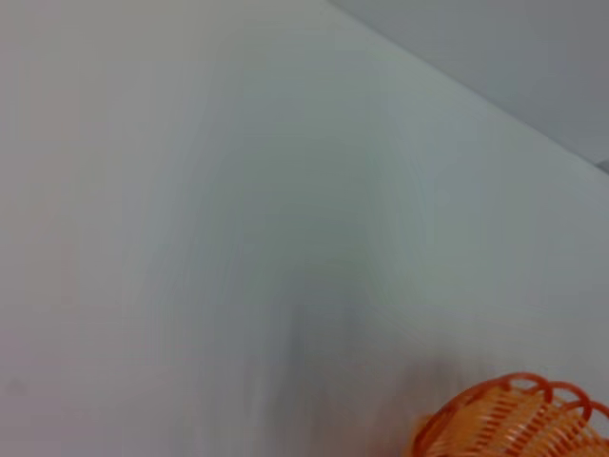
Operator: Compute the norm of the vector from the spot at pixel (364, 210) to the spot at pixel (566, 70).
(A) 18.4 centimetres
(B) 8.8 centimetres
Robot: A
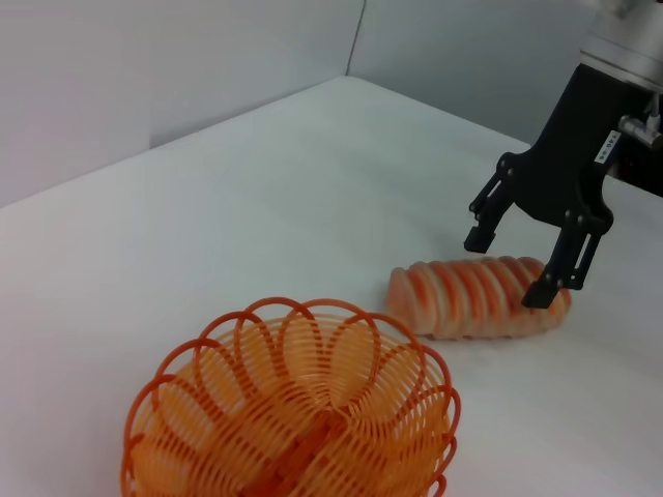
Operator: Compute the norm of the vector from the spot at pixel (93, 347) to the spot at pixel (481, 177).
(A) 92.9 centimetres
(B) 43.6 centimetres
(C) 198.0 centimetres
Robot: B
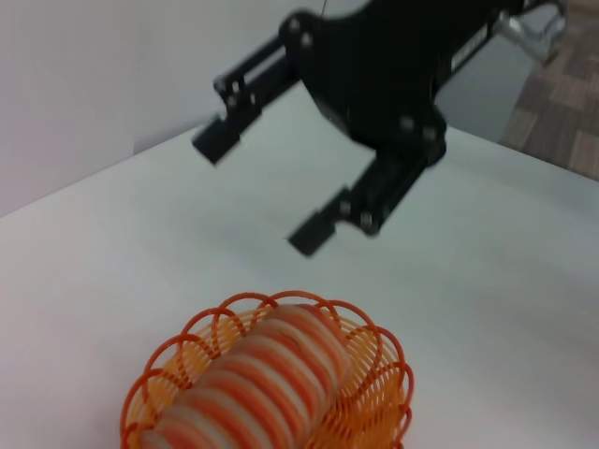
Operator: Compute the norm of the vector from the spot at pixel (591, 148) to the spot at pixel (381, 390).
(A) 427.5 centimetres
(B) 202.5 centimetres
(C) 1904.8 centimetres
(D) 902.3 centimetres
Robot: B
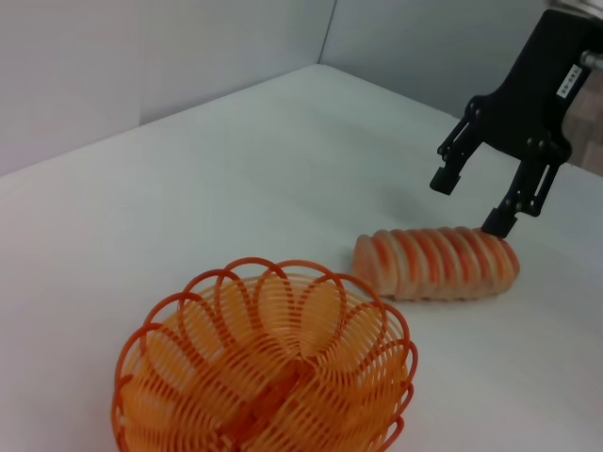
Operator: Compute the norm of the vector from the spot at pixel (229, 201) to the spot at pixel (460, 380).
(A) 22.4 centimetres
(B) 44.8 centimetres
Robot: A
